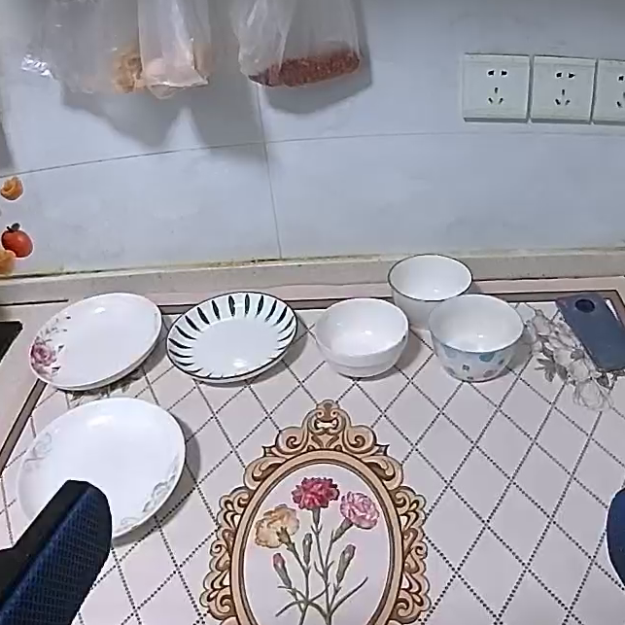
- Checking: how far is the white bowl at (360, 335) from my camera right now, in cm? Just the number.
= 77.6
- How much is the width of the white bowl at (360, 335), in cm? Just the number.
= 11.5
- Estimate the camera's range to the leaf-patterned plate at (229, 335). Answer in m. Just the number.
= 0.823
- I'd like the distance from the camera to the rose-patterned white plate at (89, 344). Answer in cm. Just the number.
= 82.9
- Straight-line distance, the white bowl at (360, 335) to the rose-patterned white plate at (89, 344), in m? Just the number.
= 0.405
